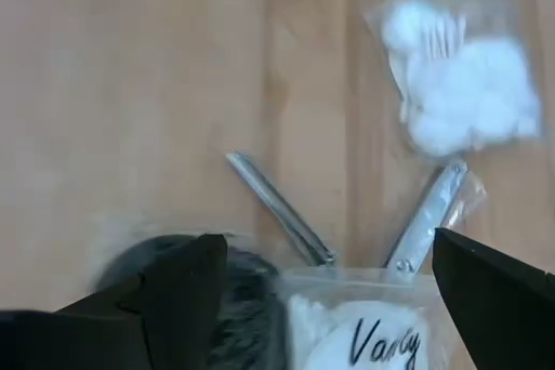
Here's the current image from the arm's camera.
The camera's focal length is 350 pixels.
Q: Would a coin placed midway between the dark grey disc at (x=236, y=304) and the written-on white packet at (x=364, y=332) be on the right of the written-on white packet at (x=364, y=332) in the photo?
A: No.
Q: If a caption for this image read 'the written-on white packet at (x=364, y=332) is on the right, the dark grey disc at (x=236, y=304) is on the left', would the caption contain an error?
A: No.
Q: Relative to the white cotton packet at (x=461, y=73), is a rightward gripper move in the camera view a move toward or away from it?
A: Toward.
